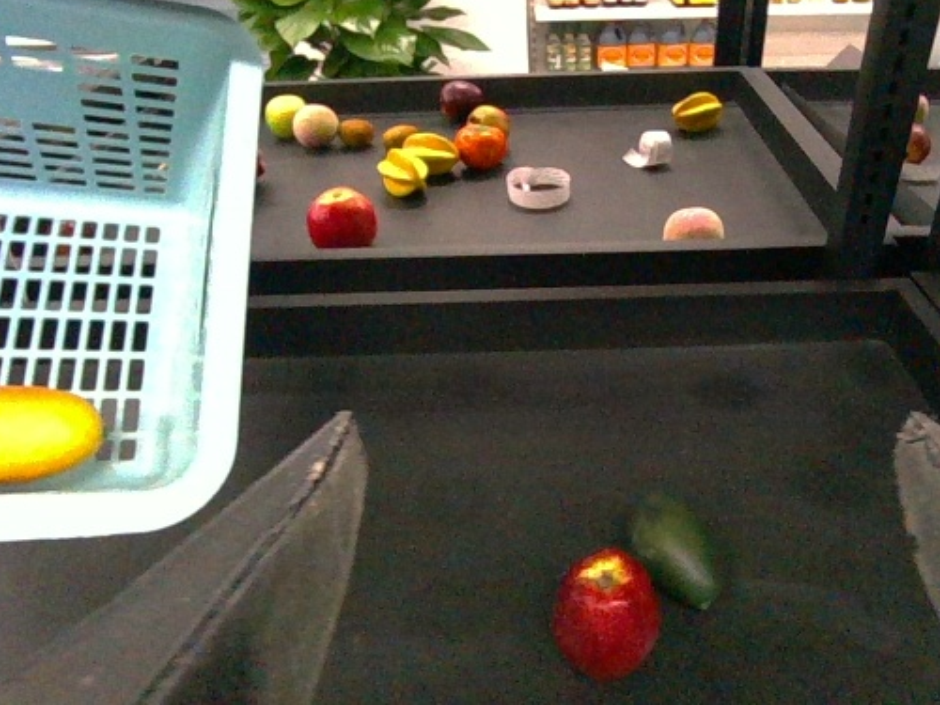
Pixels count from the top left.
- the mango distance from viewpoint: 41.6 cm.
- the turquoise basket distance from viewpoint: 54.8 cm.
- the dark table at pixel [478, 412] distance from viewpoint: 76.0 cm.
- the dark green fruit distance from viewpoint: 56.2 cm.
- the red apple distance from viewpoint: 49.5 cm.
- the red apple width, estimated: 7.5 cm.
